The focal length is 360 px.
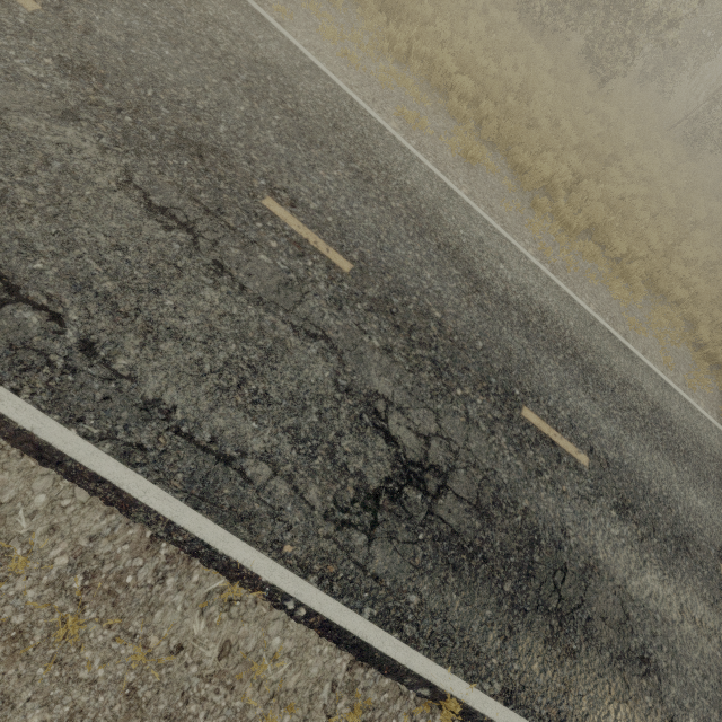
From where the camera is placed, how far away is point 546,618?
4668mm

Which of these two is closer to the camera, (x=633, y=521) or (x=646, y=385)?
(x=633, y=521)

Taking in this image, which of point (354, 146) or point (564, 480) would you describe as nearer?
point (564, 480)

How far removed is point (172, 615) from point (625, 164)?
16067 mm

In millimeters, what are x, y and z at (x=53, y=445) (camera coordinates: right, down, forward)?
(-2736, 748, 3213)

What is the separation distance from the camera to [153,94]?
480 cm

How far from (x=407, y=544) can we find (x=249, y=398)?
249 cm

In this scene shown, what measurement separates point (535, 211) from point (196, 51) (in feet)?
24.6

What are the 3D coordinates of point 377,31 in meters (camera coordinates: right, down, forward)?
(0.38, -7.69, 8.41)

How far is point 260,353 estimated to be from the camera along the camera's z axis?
13.9 ft

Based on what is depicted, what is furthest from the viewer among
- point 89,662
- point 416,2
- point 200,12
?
point 416,2

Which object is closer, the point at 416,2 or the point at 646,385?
the point at 646,385

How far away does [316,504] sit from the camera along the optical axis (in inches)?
155

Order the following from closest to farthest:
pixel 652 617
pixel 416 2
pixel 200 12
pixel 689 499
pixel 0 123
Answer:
pixel 0 123
pixel 652 617
pixel 200 12
pixel 689 499
pixel 416 2

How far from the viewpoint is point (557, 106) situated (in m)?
11.2

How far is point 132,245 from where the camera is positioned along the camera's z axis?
402 centimetres

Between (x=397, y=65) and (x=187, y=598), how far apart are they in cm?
1062

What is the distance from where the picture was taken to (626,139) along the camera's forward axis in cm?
1309

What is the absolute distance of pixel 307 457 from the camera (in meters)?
4.07

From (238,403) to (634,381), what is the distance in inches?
314

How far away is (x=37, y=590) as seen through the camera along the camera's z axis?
2.96 m

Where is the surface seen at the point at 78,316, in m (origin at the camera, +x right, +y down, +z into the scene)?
(-2.81, -0.44, 3.58)

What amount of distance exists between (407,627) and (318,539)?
1397 millimetres
